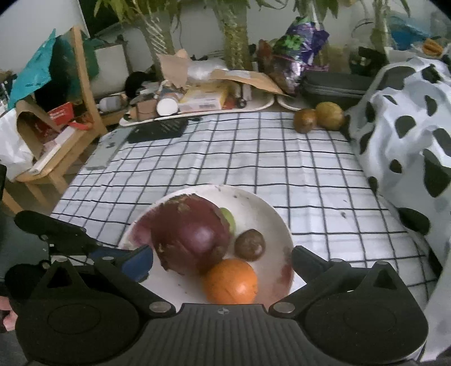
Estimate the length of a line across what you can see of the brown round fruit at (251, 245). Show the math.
Physical size ≈ 3.4 cm
Edge pixels: (234, 245), (265, 245)
Size in the image = 265 − 234 = 31 px
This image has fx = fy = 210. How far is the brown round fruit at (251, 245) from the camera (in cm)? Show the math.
Depth = focal length × physical size / size in the image = 210 × 3.4 / 31 = 23.0 cm
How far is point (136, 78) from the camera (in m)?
0.819
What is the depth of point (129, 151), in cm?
43.3
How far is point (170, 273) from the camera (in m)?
0.226
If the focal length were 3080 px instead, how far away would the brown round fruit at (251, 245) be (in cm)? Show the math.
Depth = focal length × physical size / size in the image = 3080 × 3.4 / 31 = 337.8 cm
